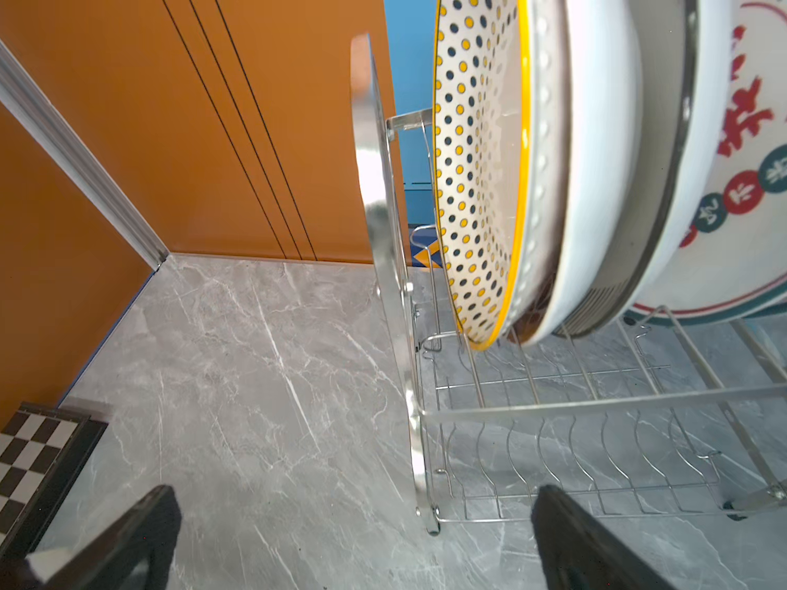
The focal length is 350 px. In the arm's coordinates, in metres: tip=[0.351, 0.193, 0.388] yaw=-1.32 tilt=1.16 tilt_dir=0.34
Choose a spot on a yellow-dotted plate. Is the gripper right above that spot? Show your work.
Yellow-dotted plate: pixel (473, 179)
Where the gripper would land: (435, 587)
Offset right in the image ≈ 0.072 m
Offset up in the image ≈ 0.218 m
Image right, in the arm's axes = (cos(yaw), sin(yaw)) = (cos(-1.32), sin(-1.32)) = (0.248, -0.969)
Image up, in the arm's axes = (-sin(yaw), cos(yaw)) = (0.969, 0.248)
Move = offset right × image right + offset up × image up = 0.072 × (0.248, -0.969) + 0.218 × (0.969, 0.248) = (0.229, -0.016) m
Target = tip + move = (0.351, 0.193) + (0.229, -0.016) = (0.580, 0.177) m
Length of the move = √(0.229² + (-0.016)²) = 0.230 m
Lined up (within 0.02 m)? 0.230 ≥ 0.02, so no
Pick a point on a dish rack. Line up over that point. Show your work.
Dish rack: pixel (372, 179)
Where the gripper would land: (435, 587)
Offset right in the image ≈ 0.007 m, after correcting for the viewing angle (in raw pixels, the point is left of the landing spot)
Offset up in the image ≈ 0.120 m
Image right, in the arm's axes = (cos(yaw), sin(yaw)) = (cos(-1.32), sin(-1.32)) = (0.248, -0.969)
Image up, in the arm's axes = (-sin(yaw), cos(yaw)) = (0.969, 0.248)
Move = offset right × image right + offset up × image up = 0.007 × (0.248, -0.969) + 0.120 × (0.969, 0.248) = (0.118, 0.023) m
Target = tip + move = (0.351, 0.193) + (0.118, 0.023) = (0.469, 0.216) m
Length of the move = √(0.118² + 0.023²) = 0.120 m
Lined up before moving (within 0.02 m)? 0.120 ≥ 0.02, so no
